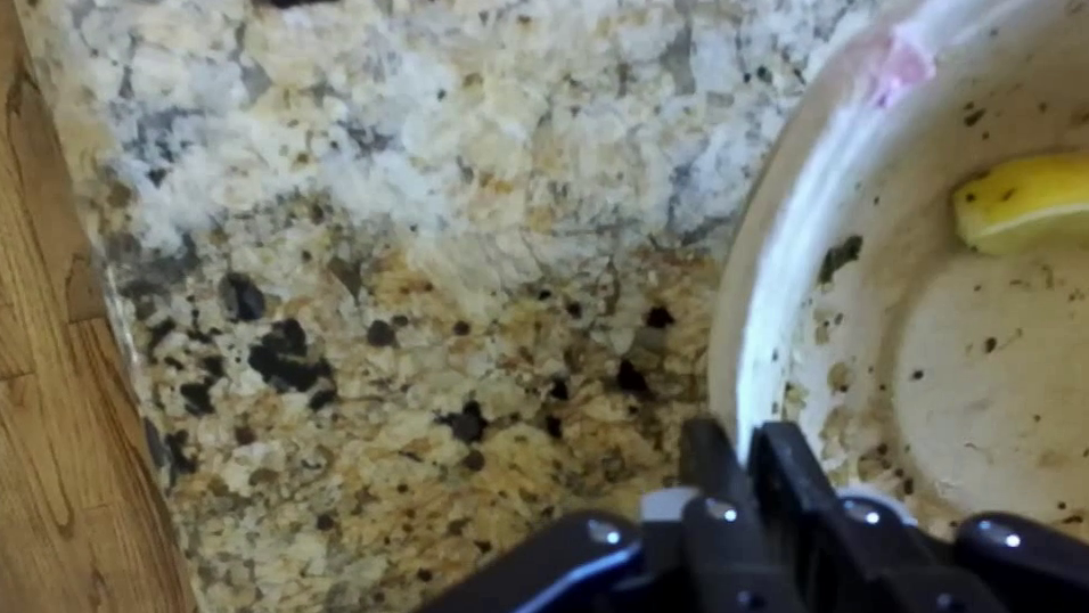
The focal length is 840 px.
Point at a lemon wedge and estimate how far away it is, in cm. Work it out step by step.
Pixel: (1074, 205)
Endpoints: (1068, 152), (1082, 240)
Size in the image = sqrt((1082 - 1068)^2 + (240 - 152)^2) = 89 px
Physical size ≈ 2.2 cm
Distance = focal length * physical size / size in the image = 840 * 2.2 / 89 = 20.8 cm
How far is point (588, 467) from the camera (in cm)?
23.0
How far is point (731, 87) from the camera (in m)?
0.218
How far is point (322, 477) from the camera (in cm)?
22.7
